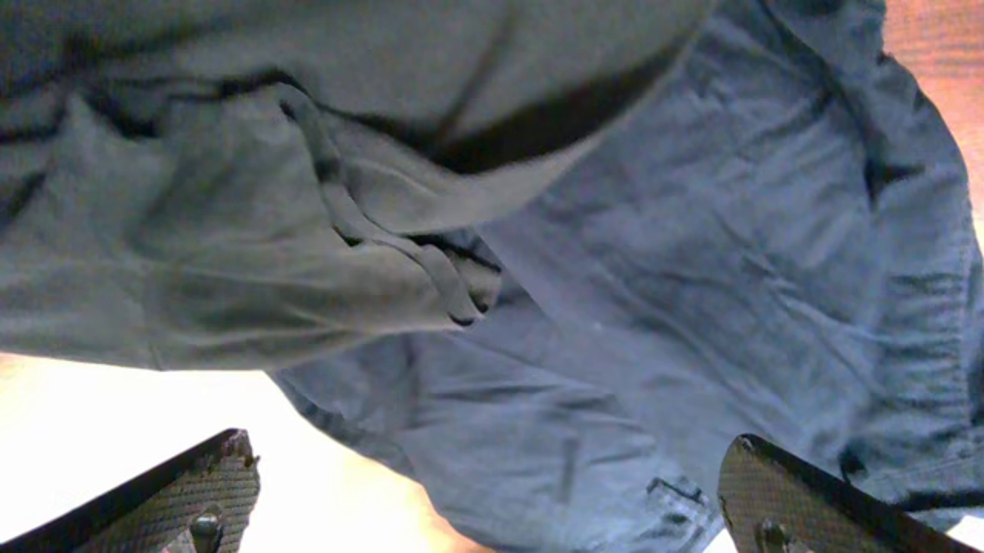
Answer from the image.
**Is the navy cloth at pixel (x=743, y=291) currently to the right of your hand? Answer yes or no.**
Yes.

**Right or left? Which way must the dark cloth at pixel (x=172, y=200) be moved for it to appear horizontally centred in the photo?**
Right.

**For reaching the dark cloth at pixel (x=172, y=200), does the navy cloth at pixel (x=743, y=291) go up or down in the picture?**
Up.

